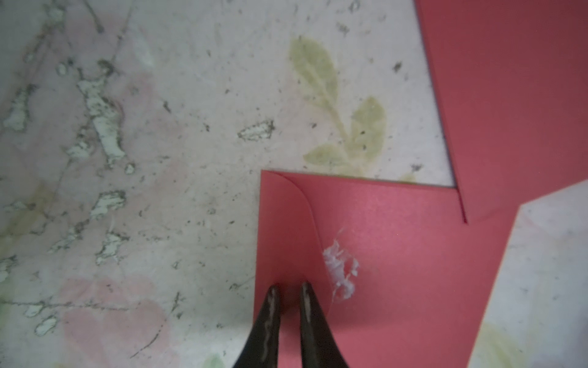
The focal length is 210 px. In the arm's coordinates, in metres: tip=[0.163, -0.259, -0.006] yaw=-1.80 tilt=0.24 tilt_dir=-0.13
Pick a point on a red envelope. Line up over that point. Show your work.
Red envelope: pixel (415, 275)
Where the gripper would land: (290, 295)
Gap right in the picture ≈ 0.056 m
Gap up in the picture ≈ 0.009 m
Picture right, in the arm's axes = (cos(yaw), sin(yaw)) = (cos(-1.80), sin(-1.80)) = (-0.227, -0.974)
Picture up, in the arm's axes = (-sin(yaw), cos(yaw)) = (0.974, -0.227)
Move = gap right × picture right + gap up × picture up = 0.056 × (-0.227, -0.974) + 0.009 × (0.974, -0.227) = (-0.004, -0.057) m
Goal = tip + move = (0.163, -0.259) + (-0.004, -0.057) = (0.159, -0.316) m
Length of the move = √((-0.004)² + (-0.057)²) = 0.057 m
Lined up to begin with (within 0.02 m)? 0.057 ≥ 0.02, so no
